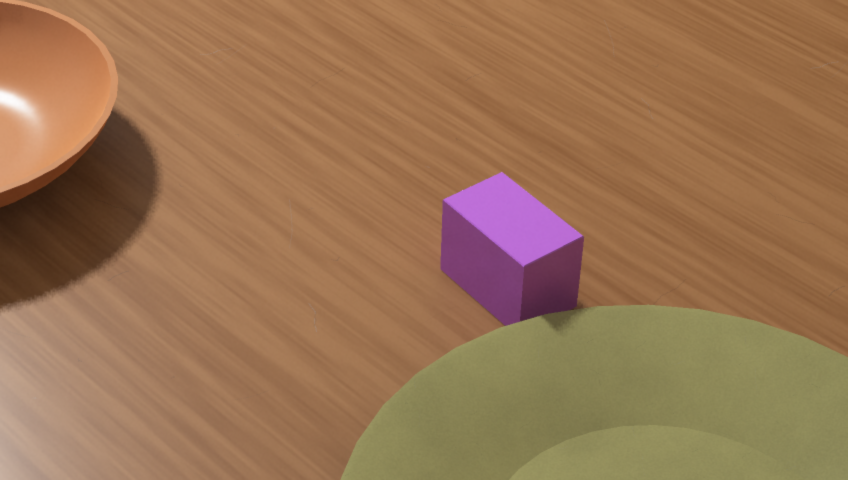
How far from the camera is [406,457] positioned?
1.854 ft

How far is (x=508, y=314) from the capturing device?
2.067 feet

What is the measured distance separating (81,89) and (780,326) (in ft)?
1.005

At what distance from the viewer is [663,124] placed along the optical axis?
2.411 ft

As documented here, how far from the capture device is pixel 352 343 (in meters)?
0.627

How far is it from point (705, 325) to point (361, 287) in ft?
0.433

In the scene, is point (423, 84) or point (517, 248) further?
point (423, 84)

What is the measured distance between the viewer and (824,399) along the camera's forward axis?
1.939ft

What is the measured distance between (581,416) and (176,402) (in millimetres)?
144

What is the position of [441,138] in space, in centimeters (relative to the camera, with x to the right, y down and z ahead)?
(0.7, -4.3, 72.4)

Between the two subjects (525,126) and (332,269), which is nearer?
(332,269)

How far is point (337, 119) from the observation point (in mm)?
733

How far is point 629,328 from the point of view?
2.009ft

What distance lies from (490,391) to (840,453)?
12.1 centimetres

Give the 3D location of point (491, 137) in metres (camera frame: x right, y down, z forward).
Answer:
(0.029, -0.044, 0.725)

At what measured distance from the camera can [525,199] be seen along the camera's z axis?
2.090 feet

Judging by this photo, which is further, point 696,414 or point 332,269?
point 332,269
